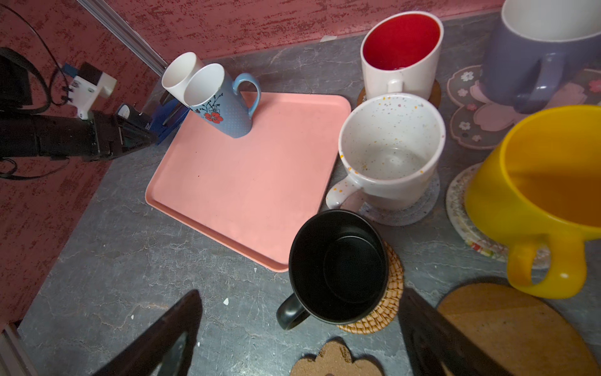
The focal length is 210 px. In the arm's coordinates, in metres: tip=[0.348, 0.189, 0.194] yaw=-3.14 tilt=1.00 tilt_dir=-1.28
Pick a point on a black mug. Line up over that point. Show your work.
Black mug: pixel (338, 263)
Spot straight below the gripper: (354, 299)
Error right in the image ≈ -0.015 m
Error up in the image ≈ 0.035 m
Image right, in the arm's axes = (cos(yaw), sin(yaw)) = (cos(-3.14), sin(-3.14)) = (-1.000, -0.002)
Image up, in the arm's axes = (-sin(yaw), cos(yaw)) = (0.002, -1.000)
Move = error right × image right + error up × image up = -0.015 × (-1.000, -0.002) + 0.035 × (0.002, -1.000) = (0.015, -0.035) m
Goal = tip + move = (0.348, 0.189) + (0.015, -0.035) = (0.363, 0.154) m
Length of the move = √(0.015² + (-0.035)²) = 0.038 m
Lined up to begin with (within 0.02 m)? 0.038 ≥ 0.02, so no
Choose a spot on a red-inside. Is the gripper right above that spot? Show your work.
Red-inside: pixel (401, 55)
Spot straight below the gripper: (354, 299)
Error right in the image ≈ 0.102 m
Error up in the image ≈ 0.269 m
Image right, in the arm's axes = (cos(yaw), sin(yaw)) = (cos(-3.14), sin(-3.14)) = (-1.000, -0.002)
Image up, in the arm's axes = (-sin(yaw), cos(yaw)) = (0.002, -1.000)
Move = error right × image right + error up × image up = 0.102 × (-1.000, -0.002) + 0.269 × (0.002, -1.000) = (-0.101, -0.269) m
Goal = tip + move = (0.348, 0.189) + (-0.101, -0.269) = (0.247, -0.080) m
Length of the move = √((-0.101)² + (-0.269)²) = 0.287 m
Lined up (within 0.02 m)? 0.287 ≥ 0.02, so no
